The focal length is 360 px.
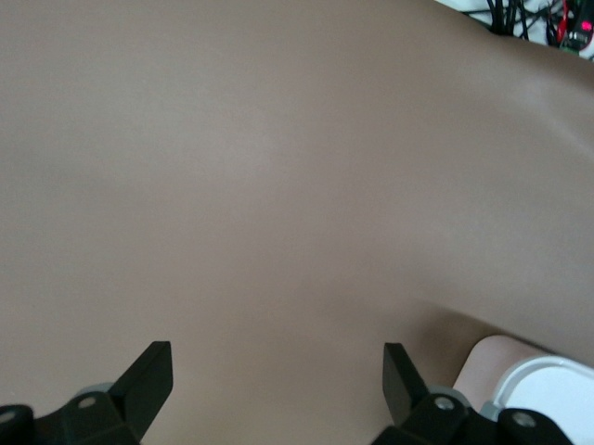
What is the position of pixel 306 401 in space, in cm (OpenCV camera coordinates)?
(1.2, 29.8, 60.8)

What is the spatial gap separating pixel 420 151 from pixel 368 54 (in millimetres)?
172

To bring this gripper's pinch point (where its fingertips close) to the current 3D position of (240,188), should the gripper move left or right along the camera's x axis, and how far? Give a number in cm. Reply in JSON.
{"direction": "left", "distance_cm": 8.5}

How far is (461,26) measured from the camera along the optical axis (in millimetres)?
550

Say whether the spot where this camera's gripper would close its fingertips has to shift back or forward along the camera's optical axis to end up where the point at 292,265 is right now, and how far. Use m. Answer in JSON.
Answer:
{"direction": "forward", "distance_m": 0.424}

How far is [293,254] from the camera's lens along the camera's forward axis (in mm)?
587

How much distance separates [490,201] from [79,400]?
0.600m

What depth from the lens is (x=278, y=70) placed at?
1.845 ft

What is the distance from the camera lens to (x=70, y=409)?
0.102m

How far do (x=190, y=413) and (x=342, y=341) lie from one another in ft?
0.960

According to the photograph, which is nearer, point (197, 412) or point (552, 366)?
point (552, 366)

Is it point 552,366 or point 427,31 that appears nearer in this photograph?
point 552,366

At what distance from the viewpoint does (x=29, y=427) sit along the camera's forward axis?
99 millimetres

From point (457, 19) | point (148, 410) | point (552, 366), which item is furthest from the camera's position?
point (457, 19)

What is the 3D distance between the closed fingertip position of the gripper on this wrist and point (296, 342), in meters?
0.455

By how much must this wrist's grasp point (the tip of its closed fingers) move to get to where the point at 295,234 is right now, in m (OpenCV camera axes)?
(0.003, -0.050, 0.420)

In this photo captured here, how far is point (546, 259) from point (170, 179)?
621mm

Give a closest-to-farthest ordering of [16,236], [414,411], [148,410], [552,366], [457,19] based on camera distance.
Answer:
1. [414,411]
2. [148,410]
3. [552,366]
4. [457,19]
5. [16,236]

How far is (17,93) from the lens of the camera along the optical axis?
1.894ft

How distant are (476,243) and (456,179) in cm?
10.9

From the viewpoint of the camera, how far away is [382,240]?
58.1 cm

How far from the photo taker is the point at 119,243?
59.4 centimetres

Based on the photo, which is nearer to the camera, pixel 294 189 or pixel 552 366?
pixel 552 366

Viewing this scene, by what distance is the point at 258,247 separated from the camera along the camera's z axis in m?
0.588

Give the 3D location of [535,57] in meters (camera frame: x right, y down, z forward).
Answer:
(0.364, -0.260, 0.550)

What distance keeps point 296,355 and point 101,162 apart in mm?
452

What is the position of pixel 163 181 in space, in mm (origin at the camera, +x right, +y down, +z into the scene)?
(-221, -74, 583)
